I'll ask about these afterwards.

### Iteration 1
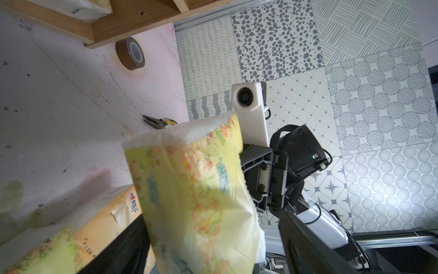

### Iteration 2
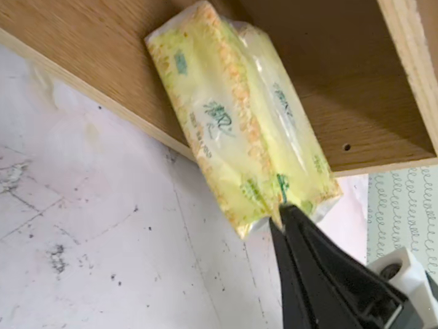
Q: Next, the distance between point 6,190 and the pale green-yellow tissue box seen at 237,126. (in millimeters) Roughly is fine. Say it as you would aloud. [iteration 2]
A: One hundred twenty-one millimetres.
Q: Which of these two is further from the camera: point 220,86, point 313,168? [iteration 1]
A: Point 220,86.
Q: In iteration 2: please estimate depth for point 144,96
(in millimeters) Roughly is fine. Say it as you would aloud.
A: Two hundred fifty-four millimetres.
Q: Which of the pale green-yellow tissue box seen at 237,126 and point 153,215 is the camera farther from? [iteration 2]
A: Point 153,215.
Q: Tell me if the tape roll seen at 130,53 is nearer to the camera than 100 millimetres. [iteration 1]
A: No.
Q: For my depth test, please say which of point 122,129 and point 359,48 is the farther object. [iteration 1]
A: Point 359,48.
